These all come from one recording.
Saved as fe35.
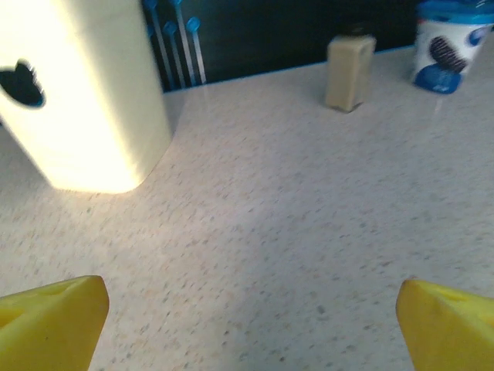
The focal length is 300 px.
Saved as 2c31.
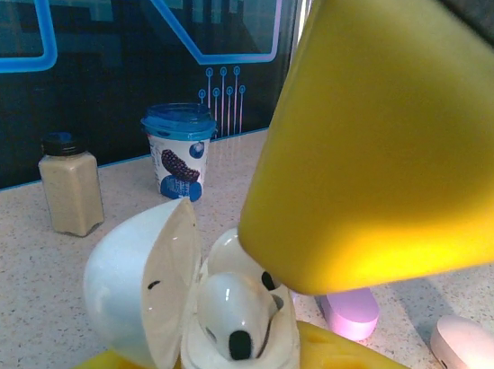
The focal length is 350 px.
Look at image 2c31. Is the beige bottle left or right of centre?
left
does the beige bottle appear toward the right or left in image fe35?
right
